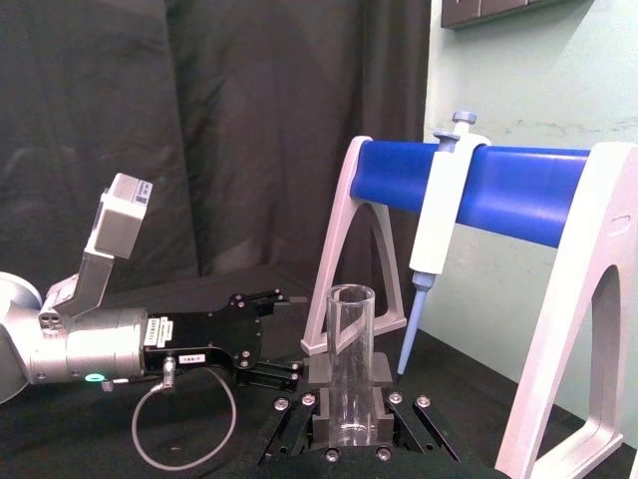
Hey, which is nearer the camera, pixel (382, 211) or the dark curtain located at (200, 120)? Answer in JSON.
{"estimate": "pixel (382, 211)"}
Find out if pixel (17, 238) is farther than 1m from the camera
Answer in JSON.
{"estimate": false}
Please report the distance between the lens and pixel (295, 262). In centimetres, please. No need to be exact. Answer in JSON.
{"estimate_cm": 87}
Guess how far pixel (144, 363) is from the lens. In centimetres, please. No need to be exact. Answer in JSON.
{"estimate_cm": 32}
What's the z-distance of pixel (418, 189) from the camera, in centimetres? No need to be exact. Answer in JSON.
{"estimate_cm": 39}
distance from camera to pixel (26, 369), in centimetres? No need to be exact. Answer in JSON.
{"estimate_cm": 29}
